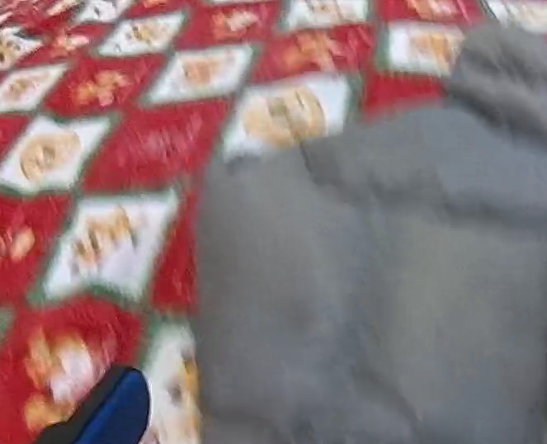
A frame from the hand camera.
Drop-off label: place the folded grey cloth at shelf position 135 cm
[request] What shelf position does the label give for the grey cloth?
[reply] The label gives a shelf position of 135 cm.
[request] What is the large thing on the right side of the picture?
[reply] A piece of grey fabric
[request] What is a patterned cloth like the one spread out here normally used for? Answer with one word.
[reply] Covering
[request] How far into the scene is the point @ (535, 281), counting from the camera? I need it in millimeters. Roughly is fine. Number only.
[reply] 170
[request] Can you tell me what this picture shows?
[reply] A piece of grey fabric lies on a red and white diamond-patterned cloth with green borders, with a blue and black tip poking in at the lower left.
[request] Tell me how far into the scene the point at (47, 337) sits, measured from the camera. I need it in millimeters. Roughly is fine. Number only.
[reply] 245
